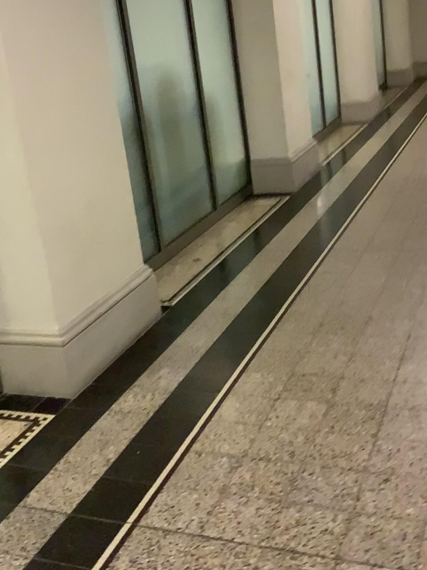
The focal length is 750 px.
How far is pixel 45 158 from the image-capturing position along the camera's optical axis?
9.75ft

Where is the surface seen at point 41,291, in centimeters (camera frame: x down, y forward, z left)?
(3, 306, 71)

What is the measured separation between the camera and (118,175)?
11.6ft

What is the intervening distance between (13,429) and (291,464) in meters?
1.12

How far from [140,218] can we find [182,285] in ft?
1.54

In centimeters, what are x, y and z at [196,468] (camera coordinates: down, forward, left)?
(60, 256, 6)

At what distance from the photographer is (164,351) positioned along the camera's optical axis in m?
3.47

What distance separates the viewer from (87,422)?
9.65ft

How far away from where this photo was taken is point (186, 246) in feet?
15.9

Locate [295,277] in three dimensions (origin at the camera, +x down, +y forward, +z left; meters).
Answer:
(-0.04, 4.17, -0.45)

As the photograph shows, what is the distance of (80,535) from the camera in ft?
7.52

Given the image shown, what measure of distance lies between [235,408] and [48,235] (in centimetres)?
101

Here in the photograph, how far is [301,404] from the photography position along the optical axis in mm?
2859

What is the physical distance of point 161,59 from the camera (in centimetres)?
467

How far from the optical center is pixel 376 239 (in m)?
4.61
